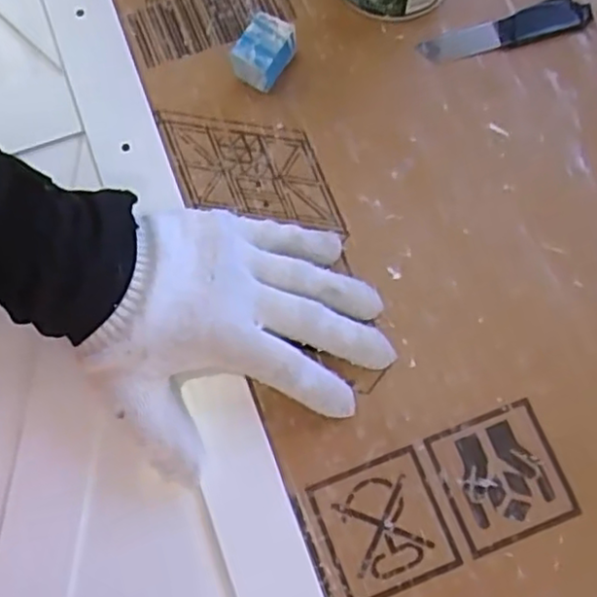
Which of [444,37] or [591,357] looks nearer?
[591,357]

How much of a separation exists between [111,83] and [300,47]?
0.382ft

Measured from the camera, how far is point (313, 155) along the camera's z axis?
1.301 ft

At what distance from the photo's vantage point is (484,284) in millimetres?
375

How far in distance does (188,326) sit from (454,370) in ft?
0.488

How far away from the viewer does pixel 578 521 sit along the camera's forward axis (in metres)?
0.344

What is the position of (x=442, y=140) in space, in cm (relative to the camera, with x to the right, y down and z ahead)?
(8.6, -9.4, 39.7)

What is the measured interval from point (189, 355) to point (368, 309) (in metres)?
0.102

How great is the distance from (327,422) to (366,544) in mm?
65

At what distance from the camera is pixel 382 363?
1.178ft

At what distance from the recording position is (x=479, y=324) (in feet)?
1.213

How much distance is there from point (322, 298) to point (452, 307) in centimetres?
7.6

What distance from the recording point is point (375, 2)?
1.307 ft

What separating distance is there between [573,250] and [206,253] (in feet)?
0.682

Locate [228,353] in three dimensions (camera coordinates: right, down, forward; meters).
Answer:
(-0.034, 0.027, 0.328)

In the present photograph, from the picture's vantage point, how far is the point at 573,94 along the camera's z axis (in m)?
0.404

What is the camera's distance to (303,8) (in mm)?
415

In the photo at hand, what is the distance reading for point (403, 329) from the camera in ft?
1.222

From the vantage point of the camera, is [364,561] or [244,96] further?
[244,96]

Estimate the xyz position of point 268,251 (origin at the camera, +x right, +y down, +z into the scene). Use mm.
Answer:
(-16, -25, 357)
